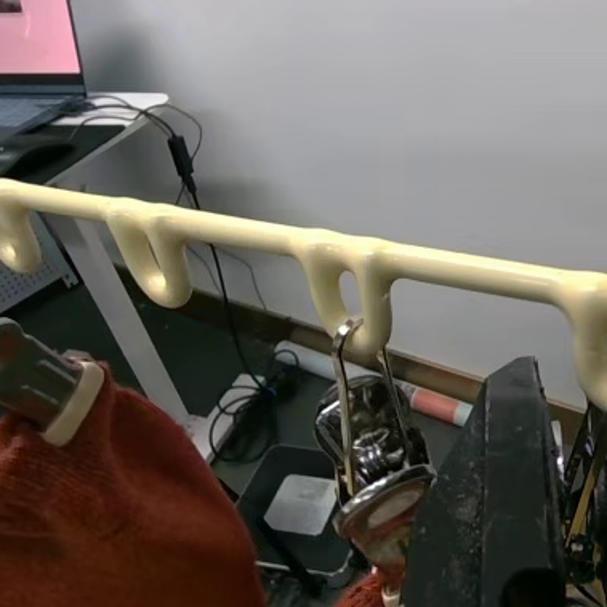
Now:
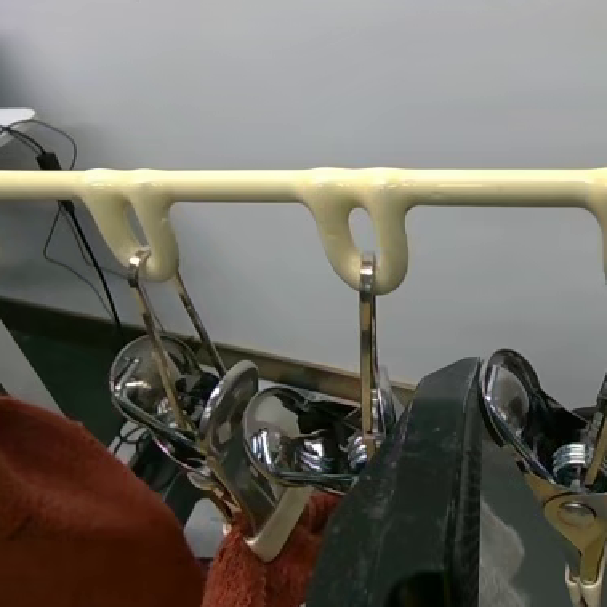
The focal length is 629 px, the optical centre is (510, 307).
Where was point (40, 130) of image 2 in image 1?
[172, 114]
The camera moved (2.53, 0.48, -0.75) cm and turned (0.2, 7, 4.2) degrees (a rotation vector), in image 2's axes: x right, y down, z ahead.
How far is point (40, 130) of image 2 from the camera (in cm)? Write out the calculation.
Same point in image 1: (172, 114)
Lens distortion: too large to triangulate
Depth by eye ≈ 89.7 cm
